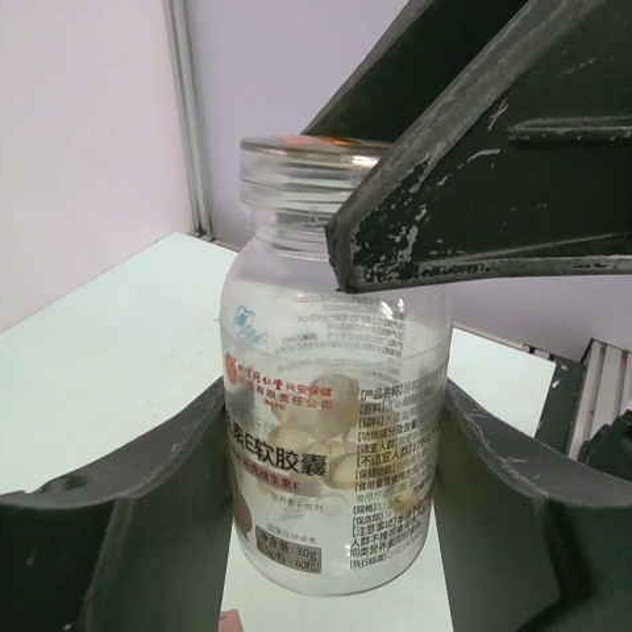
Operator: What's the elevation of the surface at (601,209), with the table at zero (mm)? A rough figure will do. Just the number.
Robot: 445
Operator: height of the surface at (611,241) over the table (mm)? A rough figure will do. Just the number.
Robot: 439
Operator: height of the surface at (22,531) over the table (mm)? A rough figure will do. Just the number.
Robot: 438
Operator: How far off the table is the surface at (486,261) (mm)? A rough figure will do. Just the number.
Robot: 437
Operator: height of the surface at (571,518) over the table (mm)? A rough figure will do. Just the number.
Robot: 435
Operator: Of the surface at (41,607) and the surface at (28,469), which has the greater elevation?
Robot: surface at (41,607)
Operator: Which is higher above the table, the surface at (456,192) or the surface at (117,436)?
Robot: surface at (456,192)
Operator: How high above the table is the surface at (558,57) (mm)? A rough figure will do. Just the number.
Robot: 470
